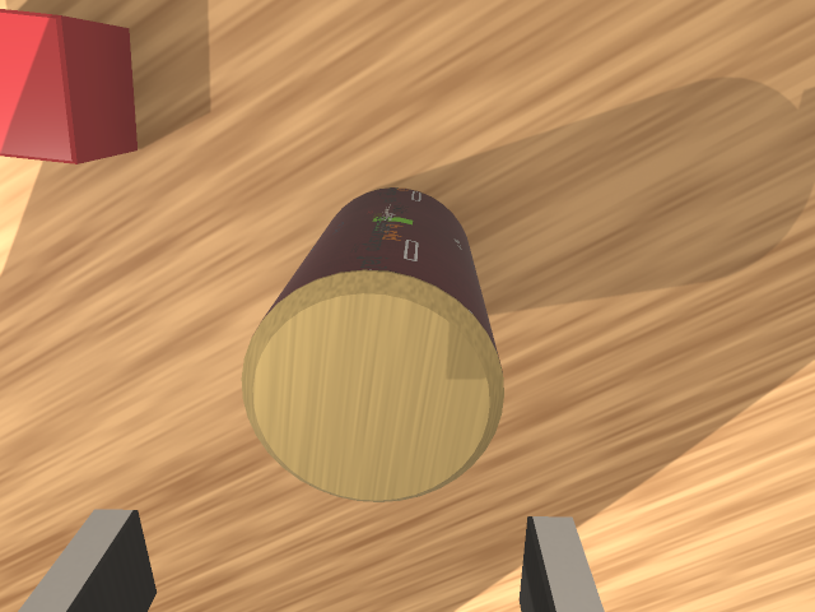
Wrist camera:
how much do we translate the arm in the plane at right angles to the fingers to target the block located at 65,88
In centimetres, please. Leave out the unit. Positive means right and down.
-10.4, -6.8

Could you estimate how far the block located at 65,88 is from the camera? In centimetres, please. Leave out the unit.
18.6

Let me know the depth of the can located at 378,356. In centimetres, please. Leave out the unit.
13.4

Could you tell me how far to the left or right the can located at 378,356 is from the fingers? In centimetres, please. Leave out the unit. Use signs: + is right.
0.4

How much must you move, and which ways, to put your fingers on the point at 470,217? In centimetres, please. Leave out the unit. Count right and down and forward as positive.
3.5, -1.5, 17.1

